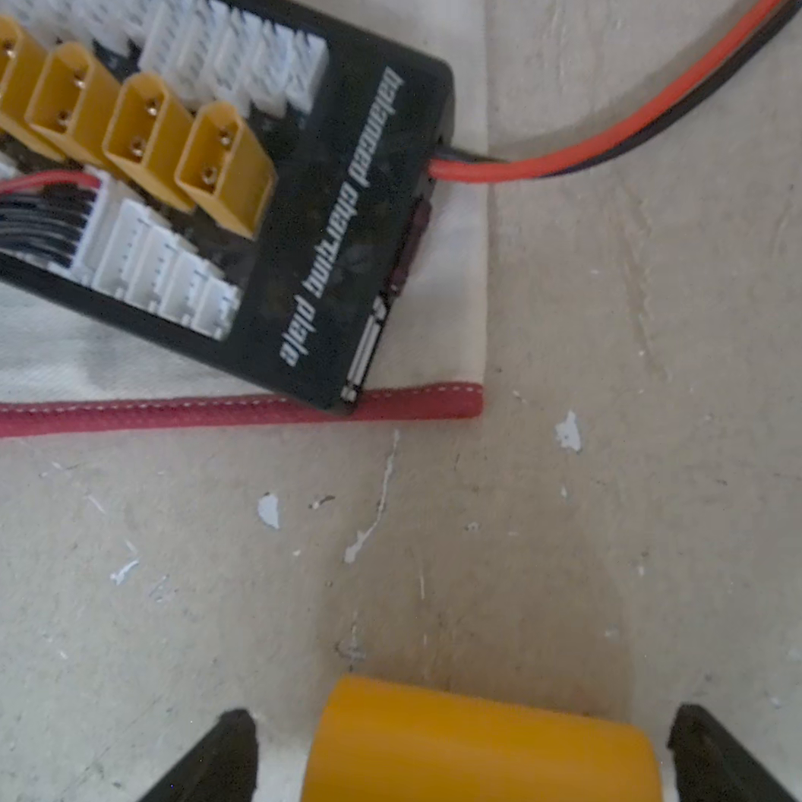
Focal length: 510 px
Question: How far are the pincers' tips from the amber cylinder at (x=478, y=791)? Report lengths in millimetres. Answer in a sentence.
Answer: The distance from the fingertips to the amber cylinder at (x=478, y=791) is 8 mm.

